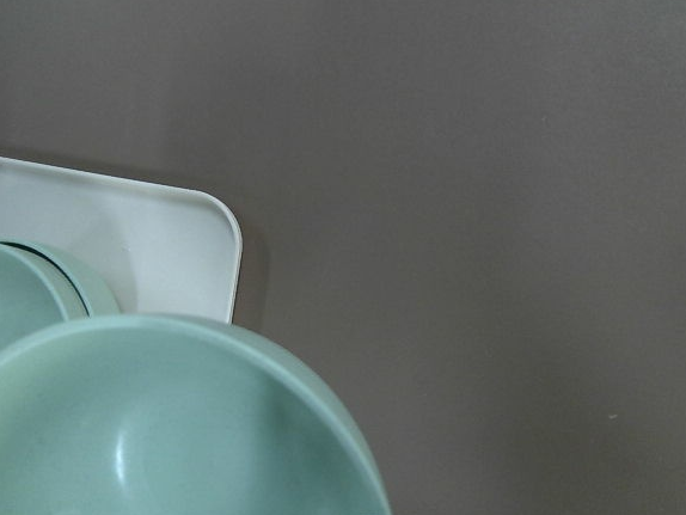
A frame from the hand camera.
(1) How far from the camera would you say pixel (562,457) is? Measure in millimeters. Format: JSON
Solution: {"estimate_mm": 319}
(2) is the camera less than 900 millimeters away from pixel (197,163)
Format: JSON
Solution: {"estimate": true}
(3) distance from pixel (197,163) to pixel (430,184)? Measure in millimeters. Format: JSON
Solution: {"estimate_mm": 155}
